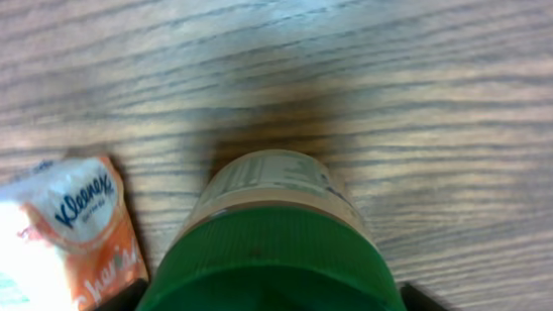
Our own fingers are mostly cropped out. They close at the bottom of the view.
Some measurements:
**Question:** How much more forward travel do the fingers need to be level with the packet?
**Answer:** 1.0 cm

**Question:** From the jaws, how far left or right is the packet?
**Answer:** 7.1 cm left

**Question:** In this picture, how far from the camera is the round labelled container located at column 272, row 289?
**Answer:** 5.8 cm

